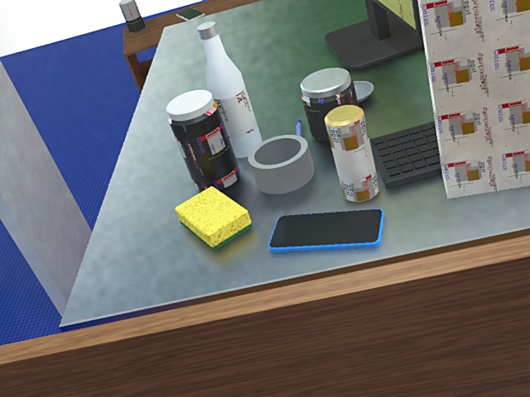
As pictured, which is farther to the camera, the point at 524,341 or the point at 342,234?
the point at 342,234

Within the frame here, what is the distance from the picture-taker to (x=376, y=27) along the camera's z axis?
1.33 meters

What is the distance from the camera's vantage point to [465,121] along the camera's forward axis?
80.9 cm

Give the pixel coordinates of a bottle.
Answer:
(229, 93)

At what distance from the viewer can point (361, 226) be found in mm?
869

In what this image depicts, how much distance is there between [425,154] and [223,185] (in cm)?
31.9

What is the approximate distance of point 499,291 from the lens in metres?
0.44

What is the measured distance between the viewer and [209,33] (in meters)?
1.01

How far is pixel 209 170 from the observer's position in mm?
1024

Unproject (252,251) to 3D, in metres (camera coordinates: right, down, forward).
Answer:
(-0.017, 0.074, 0.901)

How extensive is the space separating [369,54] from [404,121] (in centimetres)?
28.4

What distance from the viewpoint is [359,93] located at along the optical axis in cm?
119.2

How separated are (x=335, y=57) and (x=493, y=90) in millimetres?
617

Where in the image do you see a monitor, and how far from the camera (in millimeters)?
(378, 35), 1343 millimeters

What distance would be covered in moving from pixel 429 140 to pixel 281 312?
1.980 feet

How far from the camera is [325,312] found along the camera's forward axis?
449 millimetres

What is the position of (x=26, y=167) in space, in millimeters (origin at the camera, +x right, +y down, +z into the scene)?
(-756, -99, 2056)

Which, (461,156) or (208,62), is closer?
(461,156)

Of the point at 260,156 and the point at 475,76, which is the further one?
the point at 260,156
